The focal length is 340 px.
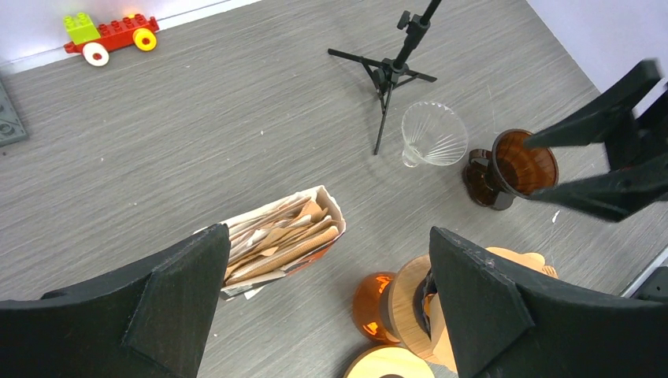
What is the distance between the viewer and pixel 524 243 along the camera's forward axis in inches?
20.65

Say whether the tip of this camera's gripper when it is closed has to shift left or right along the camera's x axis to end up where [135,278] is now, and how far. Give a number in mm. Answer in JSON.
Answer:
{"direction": "left", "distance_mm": 48}

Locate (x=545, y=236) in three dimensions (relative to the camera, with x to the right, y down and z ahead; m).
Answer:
(0.337, 0.072, 0.537)

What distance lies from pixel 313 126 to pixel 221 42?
191 millimetres

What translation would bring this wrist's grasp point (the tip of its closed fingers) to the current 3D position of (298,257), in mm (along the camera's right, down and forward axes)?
(-31, 45, 173)

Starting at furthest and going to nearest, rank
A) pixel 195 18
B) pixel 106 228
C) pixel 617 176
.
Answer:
pixel 195 18 > pixel 106 228 > pixel 617 176

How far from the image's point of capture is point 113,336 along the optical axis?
7.1 cm

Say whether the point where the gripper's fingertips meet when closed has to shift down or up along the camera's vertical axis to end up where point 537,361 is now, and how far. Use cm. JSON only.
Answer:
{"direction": "down", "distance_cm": 1.8}

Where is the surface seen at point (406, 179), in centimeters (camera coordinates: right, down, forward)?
(10.9, -1.7, 51.2)

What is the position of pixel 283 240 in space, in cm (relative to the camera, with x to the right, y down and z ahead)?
(-4.7, 4.6, 31.6)

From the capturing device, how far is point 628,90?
0.289 meters

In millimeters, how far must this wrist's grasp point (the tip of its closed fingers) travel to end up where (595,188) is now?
273

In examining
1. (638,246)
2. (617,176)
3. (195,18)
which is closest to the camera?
(617,176)

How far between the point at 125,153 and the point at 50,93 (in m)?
0.126

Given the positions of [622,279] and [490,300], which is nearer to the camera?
[490,300]

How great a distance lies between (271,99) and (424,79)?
0.818 feet

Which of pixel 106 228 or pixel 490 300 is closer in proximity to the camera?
pixel 490 300

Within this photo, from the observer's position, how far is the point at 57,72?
44.6cm

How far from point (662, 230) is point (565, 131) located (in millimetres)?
451

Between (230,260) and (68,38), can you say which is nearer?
(230,260)

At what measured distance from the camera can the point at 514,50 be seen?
2.142ft

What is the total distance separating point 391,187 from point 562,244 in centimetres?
29.6

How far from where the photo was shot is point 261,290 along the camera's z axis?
1.377 feet

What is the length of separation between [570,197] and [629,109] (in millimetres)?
92

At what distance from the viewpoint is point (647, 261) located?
56.7cm

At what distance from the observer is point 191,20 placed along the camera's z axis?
0.513 meters

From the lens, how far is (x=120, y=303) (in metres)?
0.074
